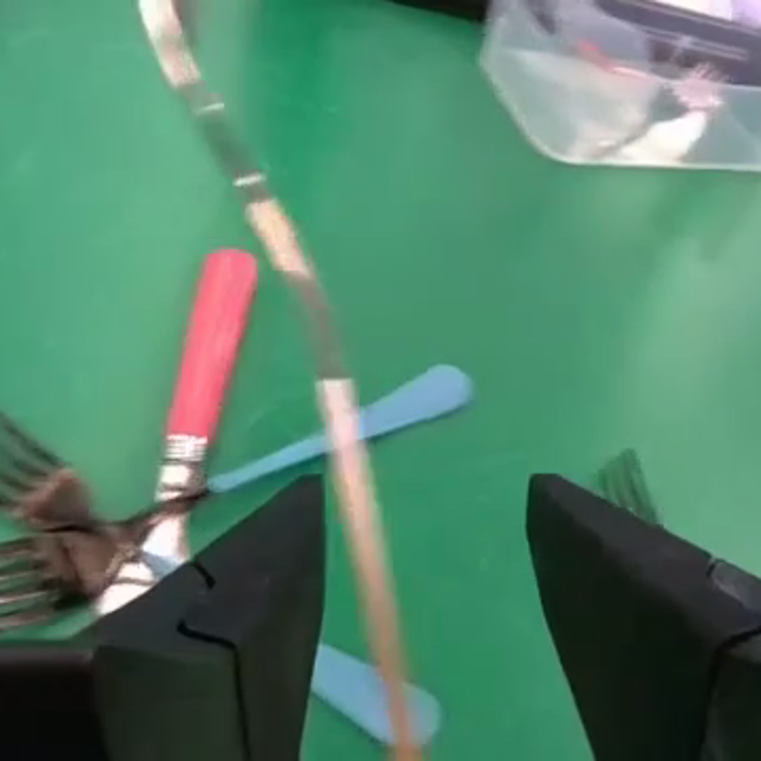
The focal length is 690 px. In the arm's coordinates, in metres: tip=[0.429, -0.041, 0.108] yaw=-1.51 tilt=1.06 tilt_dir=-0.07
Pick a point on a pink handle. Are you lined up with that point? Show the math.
Pink handle: at (225, 292)
Spot straight below the gripper: (322, 695)
Gap right in the image ~ -0.046 m
Gap up in the image ~ 0.141 m
Image right, in the arm's axes = (cos(yaw), sin(yaw)) = (cos(-1.51), sin(-1.51)) = (0.061, -0.998)
Image up, in the arm's axes = (-sin(yaw), cos(yaw)) = (0.998, 0.061)
Move = gap right * image right + gap up * image up = -0.046 * (0.061, -0.998) + 0.141 * (0.998, 0.061) = (0.138, 0.055) m
New position = tip + move = (0.429, -0.041) + (0.138, 0.055) = (0.567, 0.014) m
Distance to move = sqrt(0.138**2 + 0.055**2) = 0.149 m
Lined up (within 0.02 m)? 0.149 >= 0.02, so no
